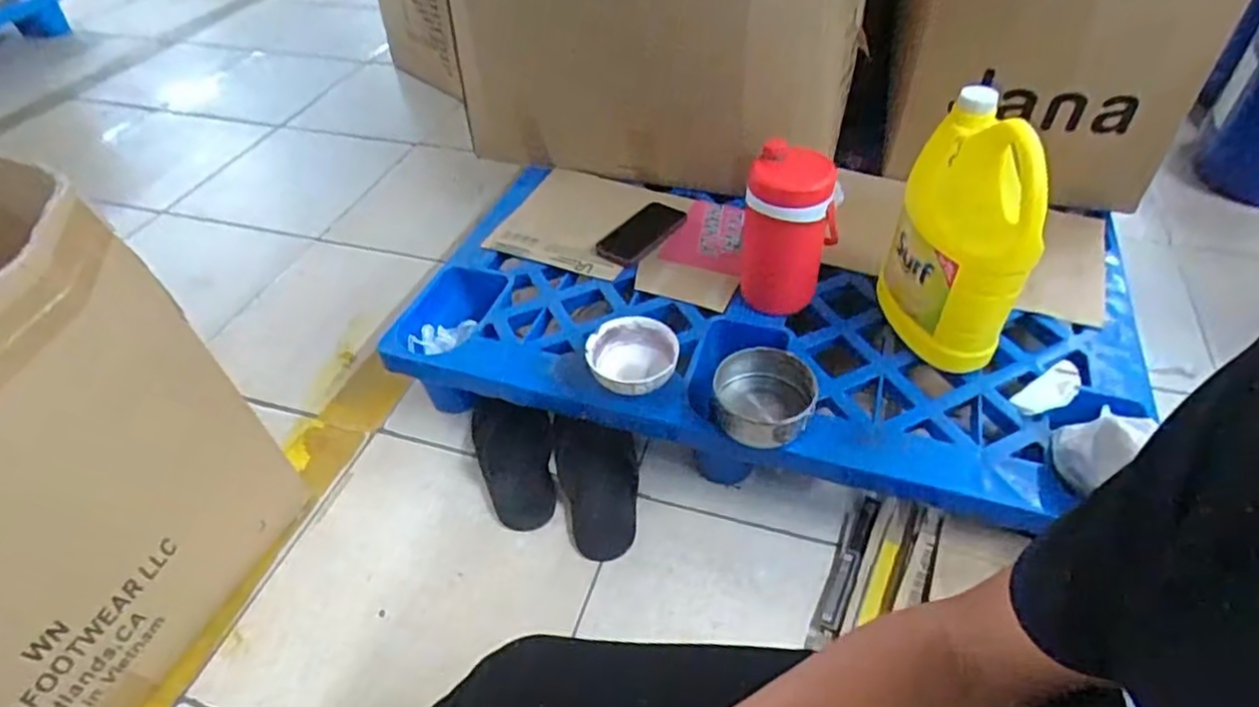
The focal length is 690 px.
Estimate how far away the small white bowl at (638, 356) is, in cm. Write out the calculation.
Endpoints: (584, 354), (679, 354)
Actual size: about 12.2 cm
Size in pixels = 679 - 584 = 95 px
Distance = focal length * actual size / size in pixels = 690 * 12.2 / 95 = 88.6 cm
